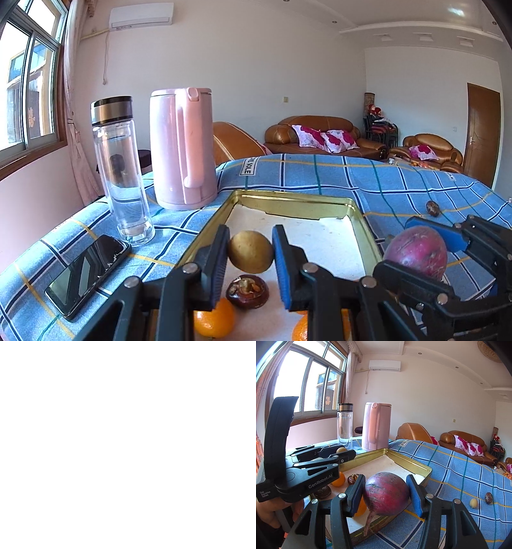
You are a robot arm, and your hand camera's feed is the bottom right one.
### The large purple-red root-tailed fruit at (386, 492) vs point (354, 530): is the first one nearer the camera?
yep

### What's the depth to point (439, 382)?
188cm

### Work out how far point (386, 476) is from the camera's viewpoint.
10cm

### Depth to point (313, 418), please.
110cm

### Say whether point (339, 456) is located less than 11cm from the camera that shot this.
nope

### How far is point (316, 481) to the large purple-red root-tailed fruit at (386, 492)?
7cm

